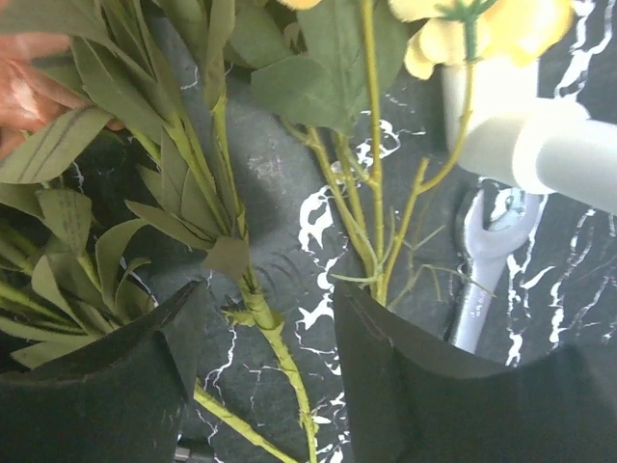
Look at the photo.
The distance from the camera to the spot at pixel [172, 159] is 12 centimetres.
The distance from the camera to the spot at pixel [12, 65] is 9 centimetres.
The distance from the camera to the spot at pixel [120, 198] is 15 centimetres.
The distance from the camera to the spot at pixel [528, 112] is 15 centimetres.
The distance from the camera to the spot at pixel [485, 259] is 23 centimetres.
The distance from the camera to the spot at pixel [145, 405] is 8 centimetres.
